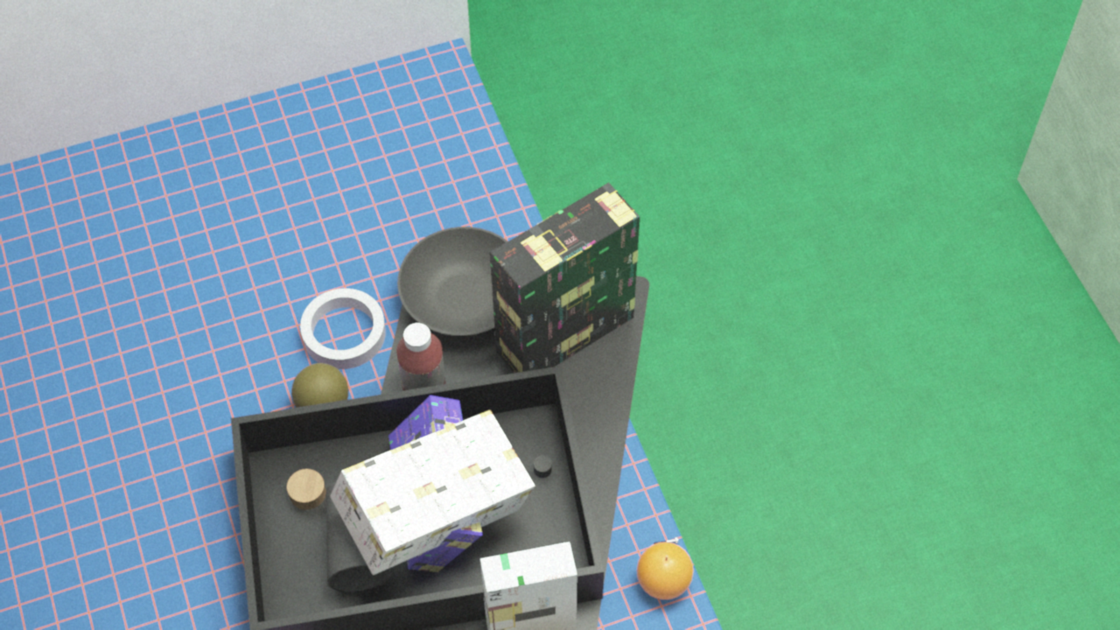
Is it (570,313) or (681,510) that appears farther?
(681,510)

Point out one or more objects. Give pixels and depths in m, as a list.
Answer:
- box (565, 281): 1.959 m

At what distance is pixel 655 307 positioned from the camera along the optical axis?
3.218m

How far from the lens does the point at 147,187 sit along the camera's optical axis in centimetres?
224.6

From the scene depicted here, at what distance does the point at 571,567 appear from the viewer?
5.828ft

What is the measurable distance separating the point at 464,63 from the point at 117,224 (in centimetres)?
50.5

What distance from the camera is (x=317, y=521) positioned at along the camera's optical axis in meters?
1.991

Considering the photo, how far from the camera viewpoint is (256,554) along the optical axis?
195.1 centimetres

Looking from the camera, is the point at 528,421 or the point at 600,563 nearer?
the point at 600,563

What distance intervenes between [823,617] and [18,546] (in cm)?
141.2

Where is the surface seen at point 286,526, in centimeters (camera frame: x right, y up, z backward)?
(-31.0, -24.0, -198.8)

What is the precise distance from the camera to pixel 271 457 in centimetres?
203.5

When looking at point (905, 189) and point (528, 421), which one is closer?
point (528, 421)

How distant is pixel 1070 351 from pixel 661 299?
0.744m

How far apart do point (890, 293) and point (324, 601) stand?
160.0 cm

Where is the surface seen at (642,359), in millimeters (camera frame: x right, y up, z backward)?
(149, -80, -3159)

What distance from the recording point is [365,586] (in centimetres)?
194.5

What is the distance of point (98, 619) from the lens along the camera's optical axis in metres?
1.934
